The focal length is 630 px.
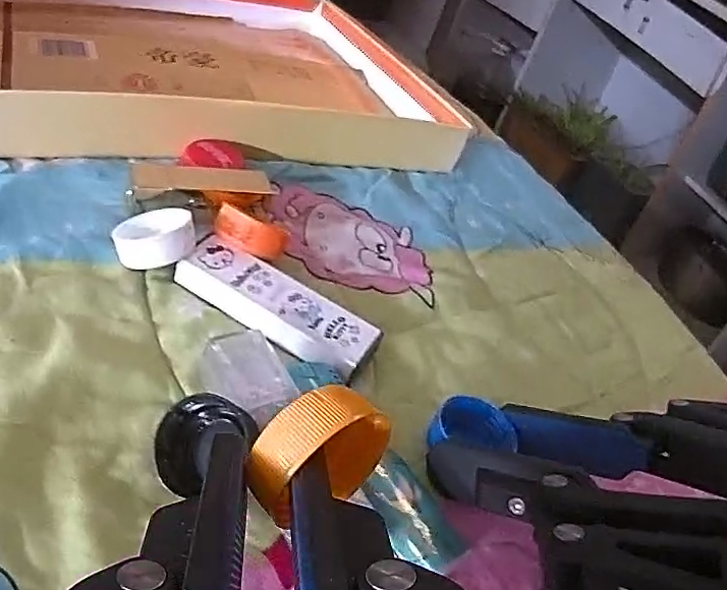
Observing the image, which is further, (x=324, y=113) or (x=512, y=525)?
(x=324, y=113)

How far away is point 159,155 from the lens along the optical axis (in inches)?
11.26

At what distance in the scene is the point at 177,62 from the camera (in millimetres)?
364

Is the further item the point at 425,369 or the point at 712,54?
the point at 712,54

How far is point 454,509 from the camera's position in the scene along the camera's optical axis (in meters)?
0.196

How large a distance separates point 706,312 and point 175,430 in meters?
1.411

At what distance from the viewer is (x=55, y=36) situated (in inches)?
13.12

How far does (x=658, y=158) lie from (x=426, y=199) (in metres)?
1.376

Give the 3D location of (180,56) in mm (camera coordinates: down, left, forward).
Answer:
(-155, 114, 373)

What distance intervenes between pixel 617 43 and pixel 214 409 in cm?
179.2

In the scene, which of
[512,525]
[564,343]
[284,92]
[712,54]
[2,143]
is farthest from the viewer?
[712,54]

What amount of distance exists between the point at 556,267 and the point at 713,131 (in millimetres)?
1149

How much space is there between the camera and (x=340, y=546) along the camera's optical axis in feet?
0.278

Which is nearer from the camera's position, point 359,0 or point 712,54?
point 712,54

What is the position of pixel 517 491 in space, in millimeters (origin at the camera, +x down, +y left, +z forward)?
(55, -45, 170)

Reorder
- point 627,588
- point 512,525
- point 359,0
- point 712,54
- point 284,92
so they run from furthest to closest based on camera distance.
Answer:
1. point 359,0
2. point 712,54
3. point 284,92
4. point 512,525
5. point 627,588

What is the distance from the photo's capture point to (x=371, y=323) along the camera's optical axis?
0.233 m

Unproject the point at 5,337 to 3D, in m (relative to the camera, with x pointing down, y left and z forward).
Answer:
(0.014, 0.114, 0.178)

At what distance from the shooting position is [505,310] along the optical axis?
0.963ft

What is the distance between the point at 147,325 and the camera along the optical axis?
0.684ft

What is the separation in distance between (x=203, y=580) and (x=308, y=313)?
155mm

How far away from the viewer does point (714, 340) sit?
1.219 metres

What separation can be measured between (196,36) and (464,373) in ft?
1.040
